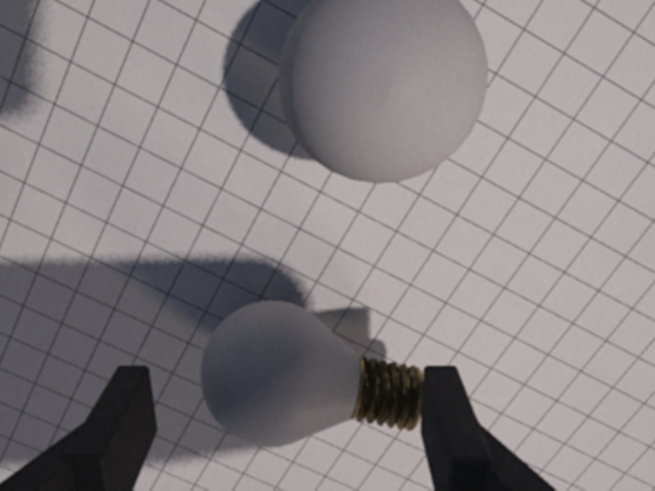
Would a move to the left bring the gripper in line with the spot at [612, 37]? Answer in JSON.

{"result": false}

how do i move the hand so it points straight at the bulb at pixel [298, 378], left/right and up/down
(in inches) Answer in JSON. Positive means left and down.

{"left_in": -0.1, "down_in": -0.3}

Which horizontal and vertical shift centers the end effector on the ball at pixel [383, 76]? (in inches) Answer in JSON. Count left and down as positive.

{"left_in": -0.7, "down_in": -3.0}

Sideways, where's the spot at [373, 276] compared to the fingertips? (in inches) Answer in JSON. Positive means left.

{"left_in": -0.9}

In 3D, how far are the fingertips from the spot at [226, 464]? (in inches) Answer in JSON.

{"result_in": 2.4}

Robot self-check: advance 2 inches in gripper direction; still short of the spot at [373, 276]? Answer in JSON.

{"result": false}

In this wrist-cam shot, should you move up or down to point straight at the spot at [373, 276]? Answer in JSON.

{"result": "up"}

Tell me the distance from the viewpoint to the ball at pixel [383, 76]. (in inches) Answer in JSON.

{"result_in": 3.7}

